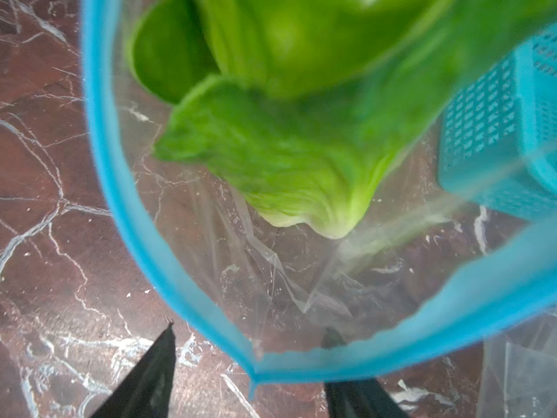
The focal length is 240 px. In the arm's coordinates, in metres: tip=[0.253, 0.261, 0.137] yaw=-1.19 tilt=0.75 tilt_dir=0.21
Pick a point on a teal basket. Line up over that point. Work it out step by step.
Teal basket: pixel (514, 131)
Where the gripper would land: (226, 304)
Gap right in the image ≈ 0.209 m
Gap up in the image ≈ 0.123 m
Image right, in the arm's axes = (cos(yaw), sin(yaw)) = (cos(-1.19), sin(-1.19)) = (0.372, -0.928)
Image up, in the arm's axes = (-sin(yaw), cos(yaw)) = (0.928, 0.372)
Move = gap right · image right + gap up · image up = 0.209 · (0.372, -0.928) + 0.123 · (0.928, 0.372) = (0.192, -0.148) m
Goal = tip + move = (0.253, 0.261) + (0.192, -0.148) = (0.445, 0.113) m
Distance to move = √(0.192² + (-0.148)²) = 0.242 m
Lined up to begin with (within 0.02 m)? 0.242 ≥ 0.02, so no
